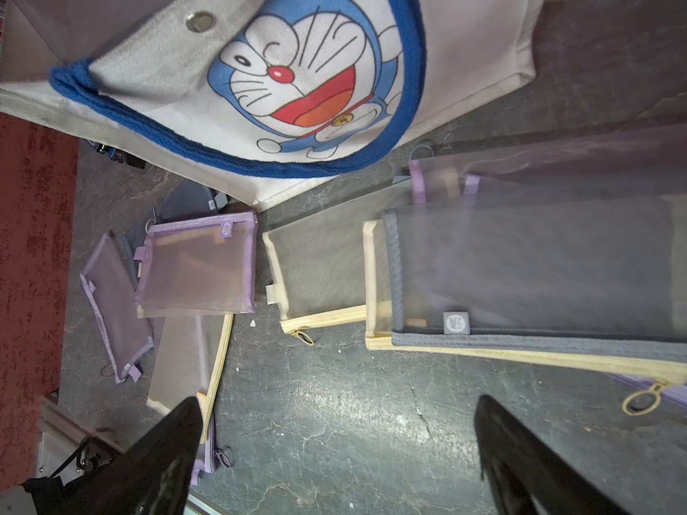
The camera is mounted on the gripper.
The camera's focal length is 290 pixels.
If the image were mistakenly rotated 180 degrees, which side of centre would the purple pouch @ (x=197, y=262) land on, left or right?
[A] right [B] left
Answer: [A]
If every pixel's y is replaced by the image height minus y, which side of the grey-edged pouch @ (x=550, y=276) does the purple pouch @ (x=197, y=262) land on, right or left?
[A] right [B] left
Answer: [B]
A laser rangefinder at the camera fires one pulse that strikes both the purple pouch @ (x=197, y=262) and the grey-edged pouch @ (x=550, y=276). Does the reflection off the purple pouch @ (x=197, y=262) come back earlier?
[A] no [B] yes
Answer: [A]
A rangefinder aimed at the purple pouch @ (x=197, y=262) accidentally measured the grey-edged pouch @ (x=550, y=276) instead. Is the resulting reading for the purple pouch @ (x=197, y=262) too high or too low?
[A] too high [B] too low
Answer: [B]
